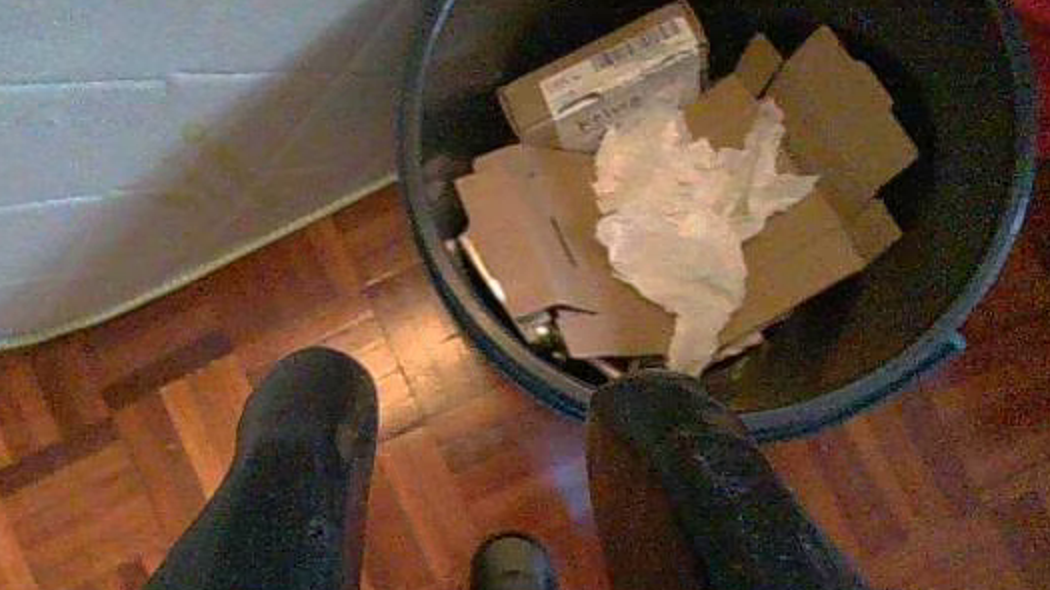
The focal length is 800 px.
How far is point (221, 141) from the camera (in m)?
0.473
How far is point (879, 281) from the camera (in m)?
0.422
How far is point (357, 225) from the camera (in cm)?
66.5
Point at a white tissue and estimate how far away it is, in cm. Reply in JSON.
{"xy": [683, 201], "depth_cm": 48.5}
